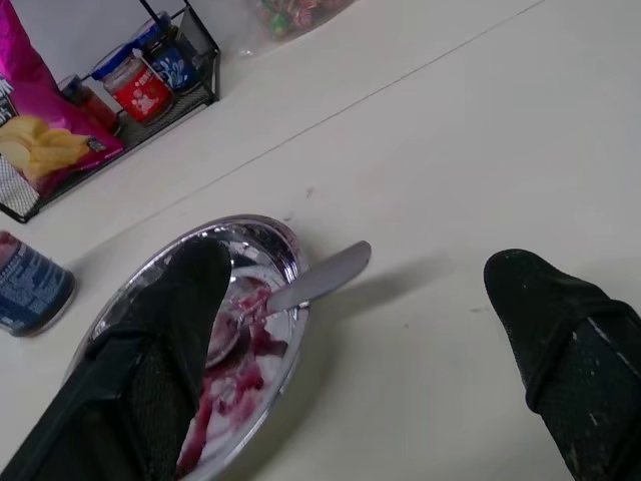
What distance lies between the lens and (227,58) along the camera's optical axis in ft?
1.669

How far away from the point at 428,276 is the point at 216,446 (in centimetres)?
10.5

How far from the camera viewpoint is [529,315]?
3.16 inches

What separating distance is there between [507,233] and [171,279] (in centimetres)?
12.8

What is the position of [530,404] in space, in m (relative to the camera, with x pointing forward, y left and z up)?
(0.080, -0.044, -0.033)

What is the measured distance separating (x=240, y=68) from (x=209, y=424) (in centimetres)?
41.1

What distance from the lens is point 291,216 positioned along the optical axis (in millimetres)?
229

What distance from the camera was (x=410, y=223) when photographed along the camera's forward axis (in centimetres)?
18.0

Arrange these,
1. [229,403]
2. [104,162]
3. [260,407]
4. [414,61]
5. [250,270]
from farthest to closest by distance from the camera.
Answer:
[104,162] → [414,61] → [250,270] → [229,403] → [260,407]

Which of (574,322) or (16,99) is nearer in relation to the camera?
(574,322)

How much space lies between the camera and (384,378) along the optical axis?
0.139 meters

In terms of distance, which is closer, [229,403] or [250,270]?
[229,403]

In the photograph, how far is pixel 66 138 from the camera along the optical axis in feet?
1.451

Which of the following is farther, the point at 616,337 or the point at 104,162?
the point at 104,162

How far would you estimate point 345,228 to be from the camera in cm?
19.9

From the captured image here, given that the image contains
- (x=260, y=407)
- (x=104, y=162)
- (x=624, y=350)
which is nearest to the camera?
(x=624, y=350)

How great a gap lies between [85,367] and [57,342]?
0.259 m

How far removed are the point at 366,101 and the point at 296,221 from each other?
112mm

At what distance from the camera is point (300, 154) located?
27.3cm

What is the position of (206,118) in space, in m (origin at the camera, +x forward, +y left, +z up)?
(0.408, 0.112, 0.128)

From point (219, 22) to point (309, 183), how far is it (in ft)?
1.276

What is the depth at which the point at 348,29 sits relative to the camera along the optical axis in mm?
377

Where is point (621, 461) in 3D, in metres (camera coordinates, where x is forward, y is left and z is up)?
(0.061, -0.047, -0.034)
